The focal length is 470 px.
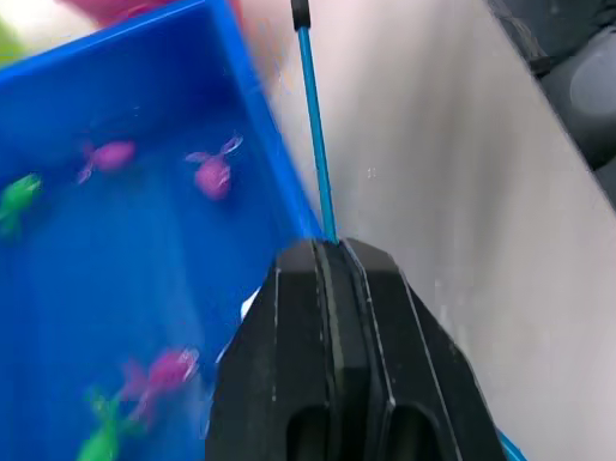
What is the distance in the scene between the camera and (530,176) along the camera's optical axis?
269mm

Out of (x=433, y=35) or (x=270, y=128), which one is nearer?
(x=270, y=128)

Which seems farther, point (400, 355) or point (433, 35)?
point (433, 35)

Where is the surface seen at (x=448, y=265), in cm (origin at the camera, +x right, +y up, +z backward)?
(7.5, -1.9, -25.3)

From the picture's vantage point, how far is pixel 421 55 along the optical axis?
0.32 meters

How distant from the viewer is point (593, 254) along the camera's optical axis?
0.799ft

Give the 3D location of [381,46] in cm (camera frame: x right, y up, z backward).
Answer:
(5.2, 13.2, -33.3)

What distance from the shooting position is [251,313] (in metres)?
0.07

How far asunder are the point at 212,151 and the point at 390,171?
10.6 centimetres

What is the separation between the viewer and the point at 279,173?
210mm

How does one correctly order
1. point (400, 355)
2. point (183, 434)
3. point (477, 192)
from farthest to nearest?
point (477, 192), point (183, 434), point (400, 355)

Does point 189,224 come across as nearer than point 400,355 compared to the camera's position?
No

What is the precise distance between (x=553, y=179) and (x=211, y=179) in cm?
19.5

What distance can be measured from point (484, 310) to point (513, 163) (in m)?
0.09

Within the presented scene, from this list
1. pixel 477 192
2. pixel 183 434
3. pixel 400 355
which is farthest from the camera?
pixel 477 192

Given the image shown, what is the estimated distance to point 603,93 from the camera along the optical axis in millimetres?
367

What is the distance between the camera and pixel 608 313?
0.23 meters

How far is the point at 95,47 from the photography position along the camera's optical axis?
238mm

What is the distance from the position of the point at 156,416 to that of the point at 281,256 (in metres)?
0.17

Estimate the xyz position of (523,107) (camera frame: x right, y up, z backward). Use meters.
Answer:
(0.135, 0.078, -0.291)

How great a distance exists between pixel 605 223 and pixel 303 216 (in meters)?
0.17

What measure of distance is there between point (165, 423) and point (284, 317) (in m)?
0.17

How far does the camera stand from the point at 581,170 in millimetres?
266
